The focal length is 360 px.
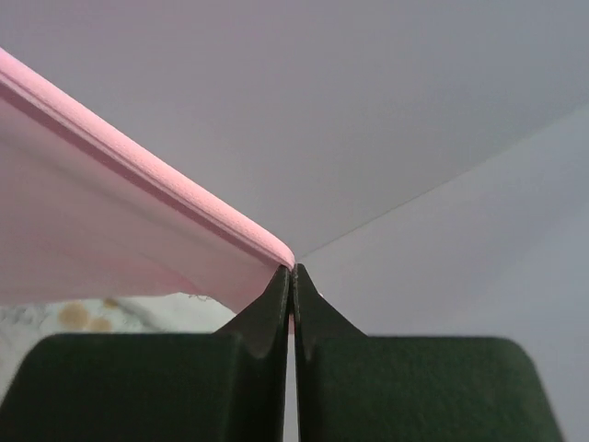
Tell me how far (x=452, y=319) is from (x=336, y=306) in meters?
0.199

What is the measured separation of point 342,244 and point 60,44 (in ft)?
1.778

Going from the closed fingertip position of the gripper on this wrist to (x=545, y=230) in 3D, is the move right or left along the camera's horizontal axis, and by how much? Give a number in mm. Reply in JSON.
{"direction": "right", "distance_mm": 272}

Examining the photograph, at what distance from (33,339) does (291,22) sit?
0.539 metres

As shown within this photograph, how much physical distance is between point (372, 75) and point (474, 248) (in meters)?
0.256

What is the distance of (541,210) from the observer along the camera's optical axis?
404 mm

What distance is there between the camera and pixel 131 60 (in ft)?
1.699

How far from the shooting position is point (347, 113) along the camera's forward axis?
51.5 cm

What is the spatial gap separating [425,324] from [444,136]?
0.262 metres

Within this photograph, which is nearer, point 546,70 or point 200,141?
point 546,70

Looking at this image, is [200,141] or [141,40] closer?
[141,40]

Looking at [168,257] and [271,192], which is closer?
[168,257]

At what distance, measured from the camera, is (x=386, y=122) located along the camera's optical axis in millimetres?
512

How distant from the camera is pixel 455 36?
1.400 feet

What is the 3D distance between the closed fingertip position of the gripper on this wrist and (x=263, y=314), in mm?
57

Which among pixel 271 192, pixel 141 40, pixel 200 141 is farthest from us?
pixel 271 192

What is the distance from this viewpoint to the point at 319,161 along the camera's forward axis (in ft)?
1.893

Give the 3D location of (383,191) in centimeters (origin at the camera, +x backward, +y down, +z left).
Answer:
(-59.2, -5.6, -14.5)

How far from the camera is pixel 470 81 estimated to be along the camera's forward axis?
1.492 ft

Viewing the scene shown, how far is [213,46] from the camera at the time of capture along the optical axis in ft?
1.593

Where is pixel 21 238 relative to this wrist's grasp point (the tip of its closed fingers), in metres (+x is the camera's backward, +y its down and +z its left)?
(-0.004, -0.014, 0.116)

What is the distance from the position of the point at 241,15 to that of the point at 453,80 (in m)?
0.282

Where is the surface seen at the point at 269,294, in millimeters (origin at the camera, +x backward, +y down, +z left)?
(-109, 21, 8)

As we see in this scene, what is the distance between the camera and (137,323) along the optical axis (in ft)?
1.931

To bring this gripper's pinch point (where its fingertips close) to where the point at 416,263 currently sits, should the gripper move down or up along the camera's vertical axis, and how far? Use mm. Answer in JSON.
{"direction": "down", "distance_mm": 34}

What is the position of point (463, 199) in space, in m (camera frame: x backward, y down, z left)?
(-0.504, -0.036, -0.236)

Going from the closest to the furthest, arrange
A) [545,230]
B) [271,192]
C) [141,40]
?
[545,230], [141,40], [271,192]
